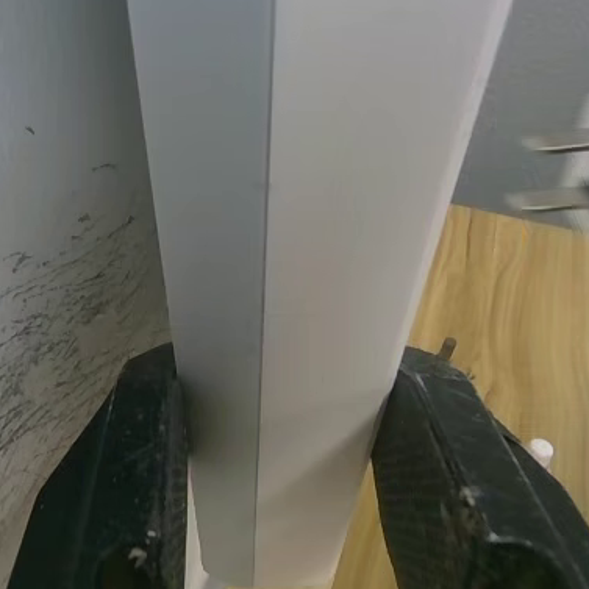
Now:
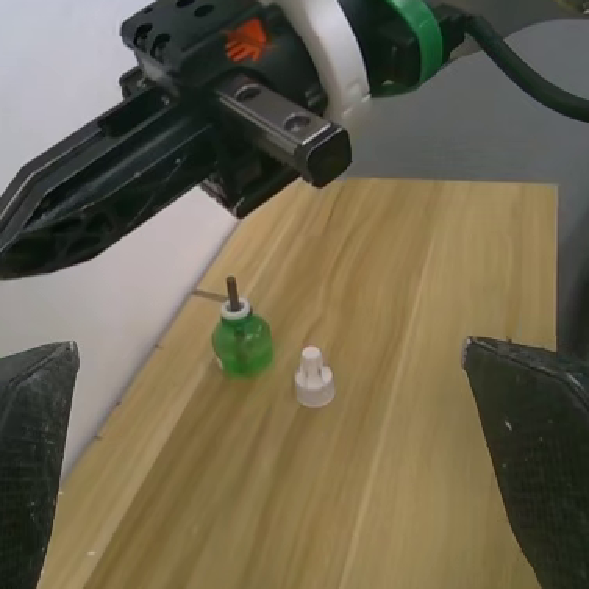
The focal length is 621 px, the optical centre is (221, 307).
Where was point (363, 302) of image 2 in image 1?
[538, 371]
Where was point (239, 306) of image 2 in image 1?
hidden
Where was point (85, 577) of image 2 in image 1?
out of view
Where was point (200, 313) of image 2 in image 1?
hidden
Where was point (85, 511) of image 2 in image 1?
out of view
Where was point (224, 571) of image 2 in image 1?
out of view
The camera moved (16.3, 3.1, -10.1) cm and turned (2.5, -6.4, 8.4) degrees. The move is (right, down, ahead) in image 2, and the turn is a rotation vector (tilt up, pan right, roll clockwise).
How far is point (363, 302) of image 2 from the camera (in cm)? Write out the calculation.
Same point in image 1: (538, 371)
Lens distortion: small
Corrected for the turn = (538, 371) rotated by (-2.5, 6.4, -8.4) degrees = (641, 348)
Disparity in x = 641 - 363 = 278 px
Pixels from centre = 641 - 221 = 420 px
Depth = (focal length * move right - pixels from centre * move ahead) / disparity = (621 * 16.3 - 420 * (-10.1)) / 278 = (10122.3 - (-4242)) / 278 = 14364.3 / 278 = 51.7 cm
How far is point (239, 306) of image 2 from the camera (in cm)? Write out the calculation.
Same point in image 1: hidden, so can't triangulate
Depth ~ 46.0 cm
